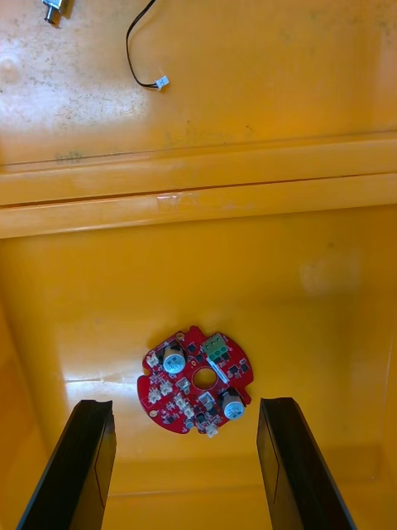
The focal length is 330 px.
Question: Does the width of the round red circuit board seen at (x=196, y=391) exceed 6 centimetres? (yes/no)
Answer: yes

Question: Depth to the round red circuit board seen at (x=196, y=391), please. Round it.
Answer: 26 centimetres

